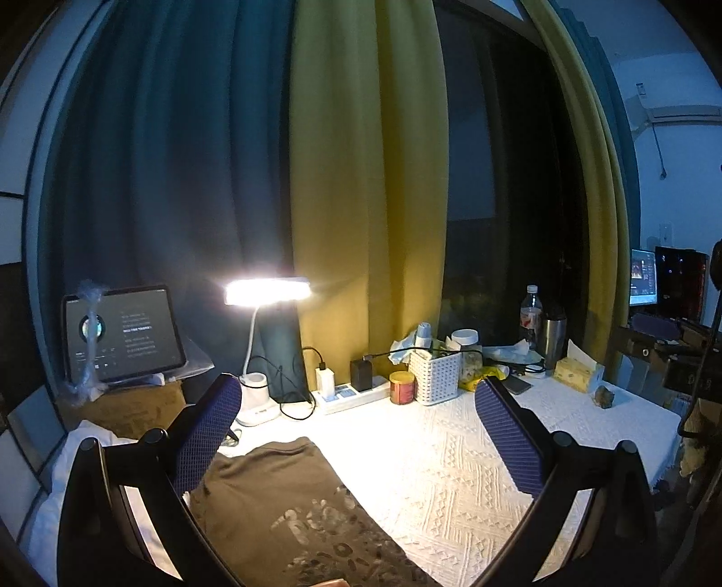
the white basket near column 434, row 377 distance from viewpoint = 22 in
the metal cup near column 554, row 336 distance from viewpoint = 24 in
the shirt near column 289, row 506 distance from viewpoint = 11 in
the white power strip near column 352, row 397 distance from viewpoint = 23 in
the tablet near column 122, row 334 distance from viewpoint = 14 in
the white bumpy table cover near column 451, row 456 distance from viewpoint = 16 in
